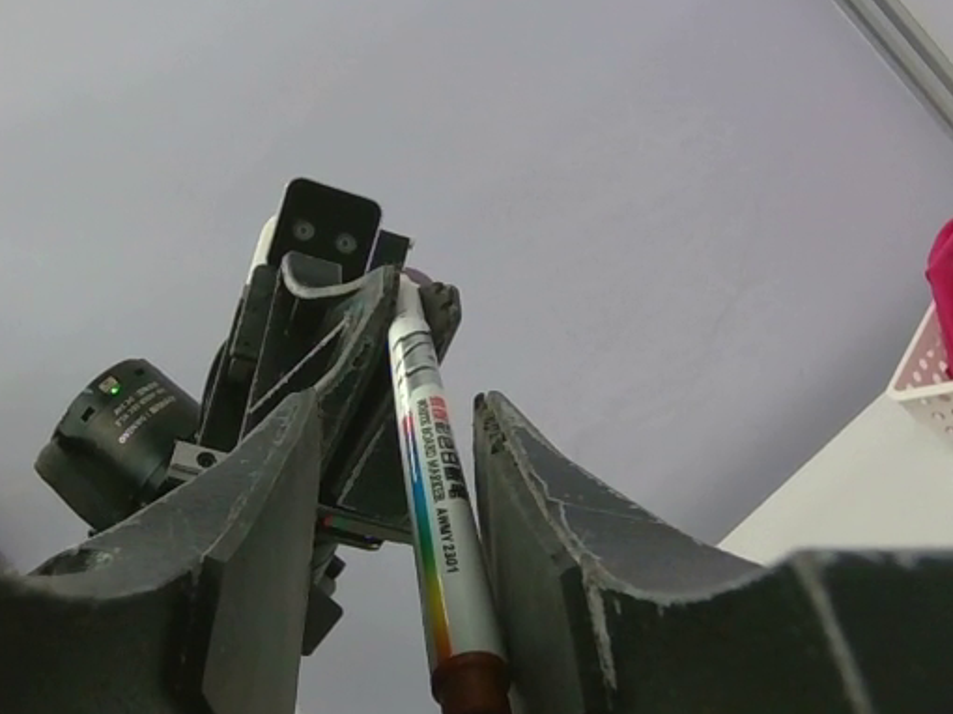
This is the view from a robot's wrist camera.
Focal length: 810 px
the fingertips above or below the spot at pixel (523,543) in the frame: above
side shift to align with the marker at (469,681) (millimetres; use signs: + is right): 10
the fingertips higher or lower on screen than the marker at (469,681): higher
